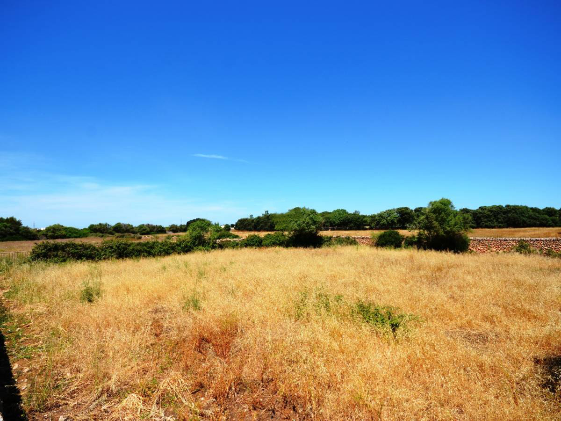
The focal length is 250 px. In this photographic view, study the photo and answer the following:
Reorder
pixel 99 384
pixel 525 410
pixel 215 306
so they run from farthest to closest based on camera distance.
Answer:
1. pixel 215 306
2. pixel 99 384
3. pixel 525 410

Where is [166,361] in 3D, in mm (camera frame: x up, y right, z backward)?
(-2700, -2047, -4523)

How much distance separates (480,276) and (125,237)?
1189 inches

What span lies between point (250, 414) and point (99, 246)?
64.4ft

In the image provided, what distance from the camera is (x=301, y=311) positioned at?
21.0 feet

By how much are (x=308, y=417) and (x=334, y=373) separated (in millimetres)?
781

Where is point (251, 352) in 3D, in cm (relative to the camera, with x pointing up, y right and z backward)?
(-258, -53, -461)

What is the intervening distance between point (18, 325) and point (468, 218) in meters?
27.1

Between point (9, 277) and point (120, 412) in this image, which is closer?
point (120, 412)

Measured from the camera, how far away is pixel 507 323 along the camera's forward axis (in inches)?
234

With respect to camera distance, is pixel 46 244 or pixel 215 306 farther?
pixel 46 244

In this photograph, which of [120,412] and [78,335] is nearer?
[120,412]

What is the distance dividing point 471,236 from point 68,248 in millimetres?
36109

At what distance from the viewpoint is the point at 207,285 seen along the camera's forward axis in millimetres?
9055

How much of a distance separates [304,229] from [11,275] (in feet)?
67.3

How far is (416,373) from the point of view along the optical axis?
12.9ft

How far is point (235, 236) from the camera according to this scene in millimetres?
29125

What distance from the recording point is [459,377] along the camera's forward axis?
3816 mm

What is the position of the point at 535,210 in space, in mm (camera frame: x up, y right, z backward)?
(-44, 47729, -47281)

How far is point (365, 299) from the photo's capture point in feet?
24.4

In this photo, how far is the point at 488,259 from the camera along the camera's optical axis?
14625 mm

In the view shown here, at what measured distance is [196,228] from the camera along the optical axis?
79.9 ft

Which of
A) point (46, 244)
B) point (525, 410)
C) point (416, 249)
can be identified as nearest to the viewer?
point (525, 410)
